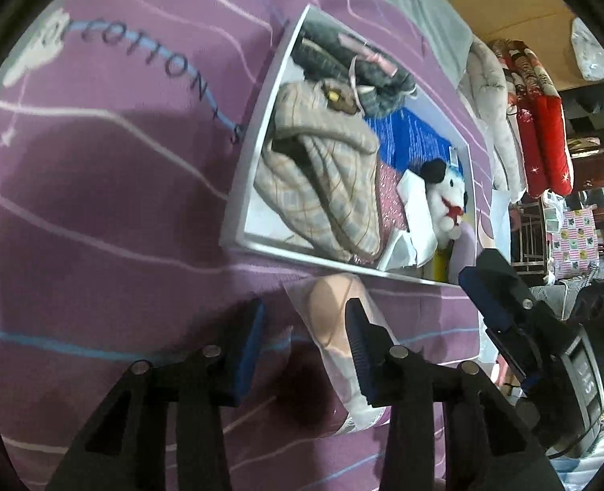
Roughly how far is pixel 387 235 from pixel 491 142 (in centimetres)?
47.2

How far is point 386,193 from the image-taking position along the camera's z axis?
0.17m

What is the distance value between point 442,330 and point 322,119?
0.25 m

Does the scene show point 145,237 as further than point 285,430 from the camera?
No

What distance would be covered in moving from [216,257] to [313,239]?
5.3 cm

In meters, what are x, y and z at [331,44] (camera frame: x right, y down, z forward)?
(0.019, -0.134, 0.123)

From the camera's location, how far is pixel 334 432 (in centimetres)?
10.5

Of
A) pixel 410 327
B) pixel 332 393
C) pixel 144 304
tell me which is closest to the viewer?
pixel 144 304

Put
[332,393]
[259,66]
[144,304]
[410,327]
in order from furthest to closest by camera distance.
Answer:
[410,327], [259,66], [332,393], [144,304]

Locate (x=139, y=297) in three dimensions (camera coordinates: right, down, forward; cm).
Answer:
(-6.7, 2.1, 8.3)

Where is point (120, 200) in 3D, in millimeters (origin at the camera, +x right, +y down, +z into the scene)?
(-71, -17, 76)

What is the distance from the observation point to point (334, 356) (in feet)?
0.39

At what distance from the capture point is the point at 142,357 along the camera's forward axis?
7.7cm

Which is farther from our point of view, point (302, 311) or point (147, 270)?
point (302, 311)

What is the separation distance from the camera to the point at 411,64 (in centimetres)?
20.9

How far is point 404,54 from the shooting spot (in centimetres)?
20.4

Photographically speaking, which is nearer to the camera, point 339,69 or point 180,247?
point 180,247

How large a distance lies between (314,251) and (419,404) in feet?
0.35

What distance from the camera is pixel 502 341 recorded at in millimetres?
141

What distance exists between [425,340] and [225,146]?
23.6 cm

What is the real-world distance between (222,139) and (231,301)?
84 mm

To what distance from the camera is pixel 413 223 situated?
0.589 ft

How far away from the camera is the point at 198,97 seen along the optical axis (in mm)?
93
